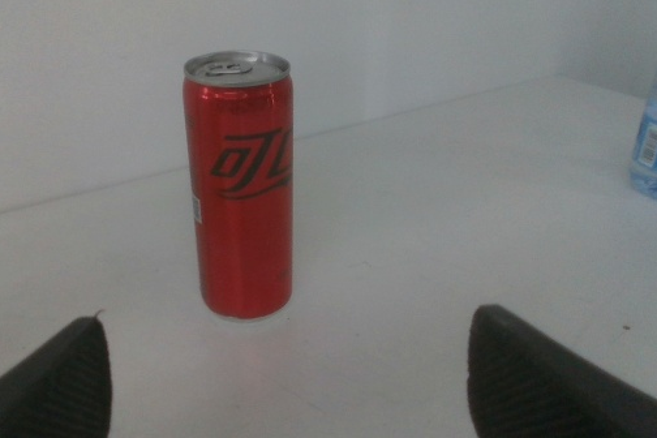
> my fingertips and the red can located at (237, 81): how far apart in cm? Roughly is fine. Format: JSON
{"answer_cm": 18}
